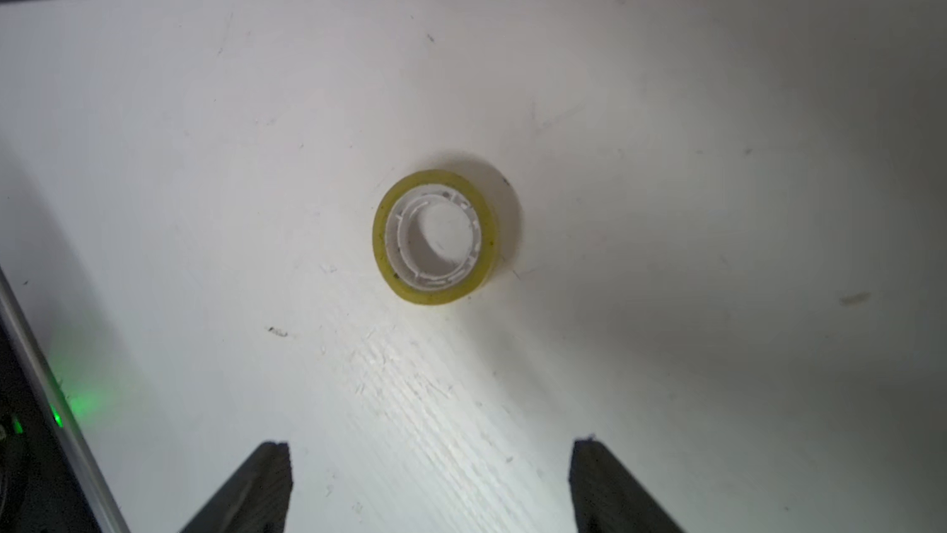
Guess how far the tape is from the lens.
1. 0.101 m 2. 0.063 m 3. 0.040 m 4. 0.160 m
4
width of the tape?
1. 0.043 m 2. 0.092 m
1
